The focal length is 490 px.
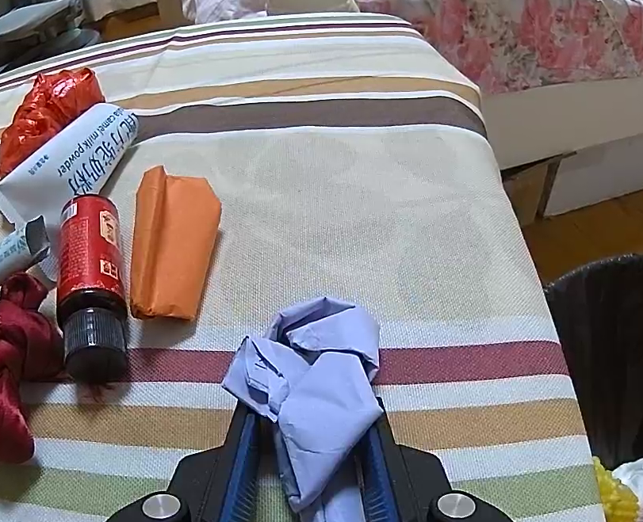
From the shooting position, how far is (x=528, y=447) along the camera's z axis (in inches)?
4.62

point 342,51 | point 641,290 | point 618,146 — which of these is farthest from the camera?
point 618,146

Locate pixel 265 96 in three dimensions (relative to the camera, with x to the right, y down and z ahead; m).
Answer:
(-0.030, -0.089, 0.253)

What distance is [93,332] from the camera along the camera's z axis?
126mm

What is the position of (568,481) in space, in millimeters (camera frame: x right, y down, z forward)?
(67, 58, 110)

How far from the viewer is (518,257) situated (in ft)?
0.54

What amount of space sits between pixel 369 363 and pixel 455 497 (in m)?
0.05

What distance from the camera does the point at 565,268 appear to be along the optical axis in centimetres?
97.9

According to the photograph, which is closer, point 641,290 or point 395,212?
point 395,212

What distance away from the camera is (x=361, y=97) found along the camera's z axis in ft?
0.81

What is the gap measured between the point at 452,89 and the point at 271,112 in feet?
0.34

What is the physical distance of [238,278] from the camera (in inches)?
6.36

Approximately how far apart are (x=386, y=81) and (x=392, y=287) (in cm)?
15.2

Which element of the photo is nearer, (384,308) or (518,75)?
(384,308)

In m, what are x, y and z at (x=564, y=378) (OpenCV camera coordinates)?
(0.074, 0.034, 0.132)

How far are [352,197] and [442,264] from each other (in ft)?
0.15

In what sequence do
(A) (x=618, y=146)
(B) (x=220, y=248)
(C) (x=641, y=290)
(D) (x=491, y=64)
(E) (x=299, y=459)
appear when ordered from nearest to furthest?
(E) (x=299, y=459) < (B) (x=220, y=248) < (C) (x=641, y=290) < (D) (x=491, y=64) < (A) (x=618, y=146)

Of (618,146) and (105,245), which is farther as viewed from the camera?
(618,146)

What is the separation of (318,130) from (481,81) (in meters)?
0.55

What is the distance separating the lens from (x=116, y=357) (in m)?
0.13

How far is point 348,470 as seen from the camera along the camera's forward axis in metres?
0.10

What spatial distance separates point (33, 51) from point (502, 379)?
106.65 inches

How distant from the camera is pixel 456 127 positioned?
225 mm
